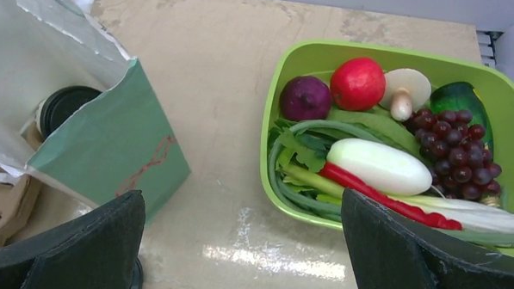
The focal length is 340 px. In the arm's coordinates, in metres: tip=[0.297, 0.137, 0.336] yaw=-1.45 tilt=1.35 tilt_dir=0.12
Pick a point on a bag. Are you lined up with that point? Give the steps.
Bag: pixel (33, 44)
Where the gripper would land if lowered straight down: (242, 283)
Error right in the image ~ -0.247 m
Error up in the image ~ 0.245 m
Image right, in the arm's axes = (cos(yaw), sin(yaw)) = (cos(-1.45), sin(-1.45)) = (0.121, -0.993)
Image up, in the arm's axes = (-sin(yaw), cos(yaw)) = (0.993, 0.121)
Move = error right * image right + error up * image up = -0.247 * (0.121, -0.993) + 0.245 * (0.993, 0.121) = (0.213, 0.275) m
New position = tip + move = (0.297, 0.137) + (0.213, 0.275) = (0.510, 0.412) m
Length of the move = sqrt(0.213**2 + 0.275**2) = 0.348 m
Lined up (within 0.02 m)? 0.348 >= 0.02, so no
